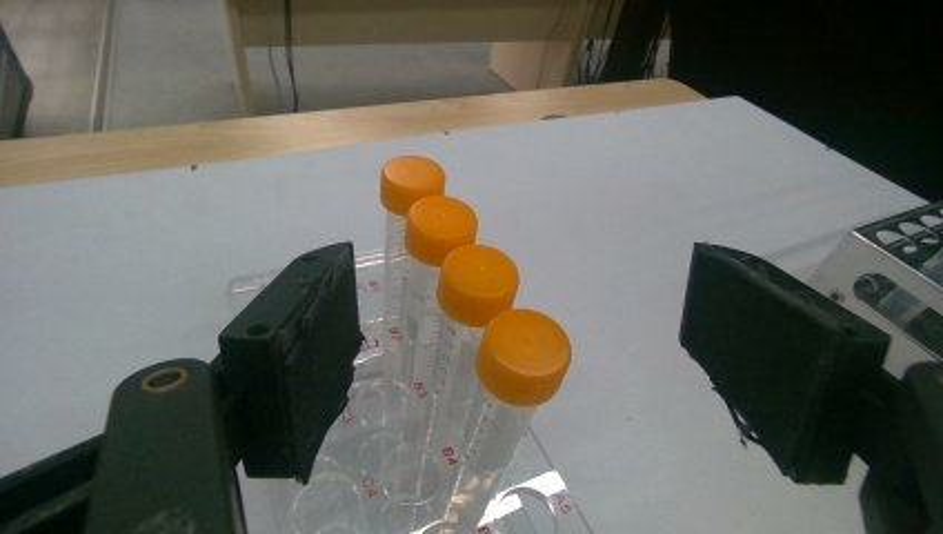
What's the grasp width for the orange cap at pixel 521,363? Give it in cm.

The orange cap at pixel 521,363: about 2.0 cm.

